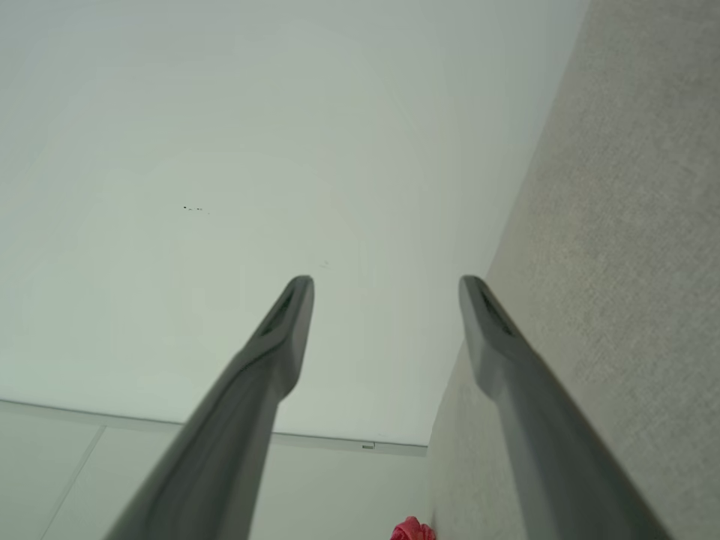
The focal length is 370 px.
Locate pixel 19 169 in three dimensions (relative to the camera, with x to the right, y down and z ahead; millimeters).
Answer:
(-624, -184, 678)

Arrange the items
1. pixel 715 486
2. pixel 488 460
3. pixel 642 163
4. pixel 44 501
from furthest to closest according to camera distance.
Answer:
pixel 44 501
pixel 488 460
pixel 642 163
pixel 715 486

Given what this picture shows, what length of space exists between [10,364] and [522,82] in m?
1.457

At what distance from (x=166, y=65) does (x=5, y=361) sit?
1.045 metres

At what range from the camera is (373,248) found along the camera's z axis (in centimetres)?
70.2

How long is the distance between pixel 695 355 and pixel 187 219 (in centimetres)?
74.8

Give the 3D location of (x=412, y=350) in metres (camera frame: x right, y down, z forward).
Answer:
(0.125, 0.189, 0.859)

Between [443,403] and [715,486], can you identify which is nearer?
[715,486]

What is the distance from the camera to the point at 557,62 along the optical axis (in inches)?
19.01

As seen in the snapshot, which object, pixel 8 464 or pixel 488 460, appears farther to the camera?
pixel 8 464

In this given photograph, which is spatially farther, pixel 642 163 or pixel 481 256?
pixel 481 256

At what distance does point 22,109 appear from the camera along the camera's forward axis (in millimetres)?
608

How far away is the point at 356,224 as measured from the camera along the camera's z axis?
67.7cm

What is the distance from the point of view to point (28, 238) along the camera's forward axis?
0.774 meters

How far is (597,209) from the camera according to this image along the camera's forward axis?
23.9 centimetres

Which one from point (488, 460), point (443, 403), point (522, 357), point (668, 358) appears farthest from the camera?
point (443, 403)

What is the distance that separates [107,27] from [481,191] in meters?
0.616

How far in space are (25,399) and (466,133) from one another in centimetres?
149.2

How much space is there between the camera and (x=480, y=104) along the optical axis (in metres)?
0.530

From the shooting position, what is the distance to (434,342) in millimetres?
835

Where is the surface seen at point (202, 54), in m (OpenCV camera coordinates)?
(-0.230, -0.316, 0.538)

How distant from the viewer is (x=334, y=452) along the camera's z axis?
3.677ft

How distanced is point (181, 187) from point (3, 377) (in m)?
0.983
